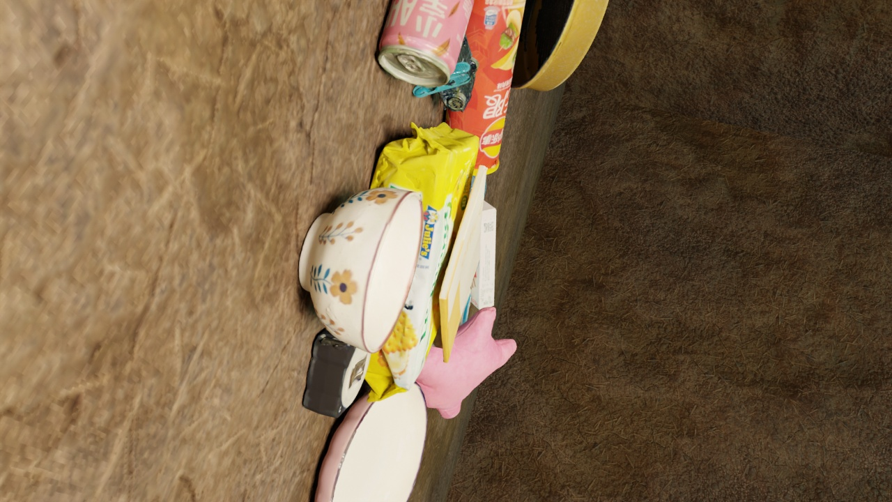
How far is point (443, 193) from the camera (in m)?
0.561
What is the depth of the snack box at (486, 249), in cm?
91.6
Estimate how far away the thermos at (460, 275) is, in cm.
76.9
